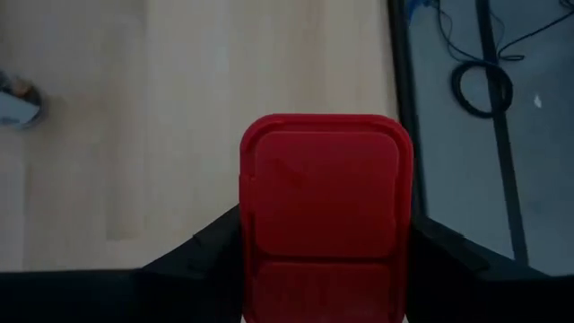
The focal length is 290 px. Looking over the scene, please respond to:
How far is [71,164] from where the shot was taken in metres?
0.34

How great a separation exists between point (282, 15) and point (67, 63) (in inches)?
11.04

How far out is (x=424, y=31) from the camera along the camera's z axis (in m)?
1.35

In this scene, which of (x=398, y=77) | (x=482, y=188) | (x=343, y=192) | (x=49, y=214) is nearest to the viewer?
(x=343, y=192)

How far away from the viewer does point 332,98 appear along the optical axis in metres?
0.41

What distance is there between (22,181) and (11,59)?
5.76 inches

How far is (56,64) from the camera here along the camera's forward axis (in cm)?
35.0

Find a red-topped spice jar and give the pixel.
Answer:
[325, 194]

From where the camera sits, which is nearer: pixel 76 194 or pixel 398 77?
pixel 76 194

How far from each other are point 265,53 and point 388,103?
0.615ft

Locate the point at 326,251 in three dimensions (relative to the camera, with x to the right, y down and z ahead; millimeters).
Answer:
(10, 24, 79)

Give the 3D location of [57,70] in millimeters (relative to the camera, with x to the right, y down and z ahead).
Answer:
(-281, -112, 350)

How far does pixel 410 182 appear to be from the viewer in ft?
0.26

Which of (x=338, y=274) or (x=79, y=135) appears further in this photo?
(x=79, y=135)

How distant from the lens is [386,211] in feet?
0.26

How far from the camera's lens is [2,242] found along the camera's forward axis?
1.057ft

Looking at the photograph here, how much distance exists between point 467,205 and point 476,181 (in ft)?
0.39

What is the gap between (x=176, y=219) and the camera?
1.164 ft
